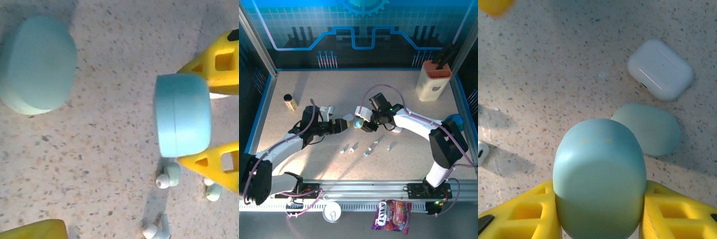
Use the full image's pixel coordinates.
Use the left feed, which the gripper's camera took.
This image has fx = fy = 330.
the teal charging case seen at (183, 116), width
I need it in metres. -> 0.026
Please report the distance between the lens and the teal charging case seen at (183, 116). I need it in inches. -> 5.6
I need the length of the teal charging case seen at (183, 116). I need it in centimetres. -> 3.7
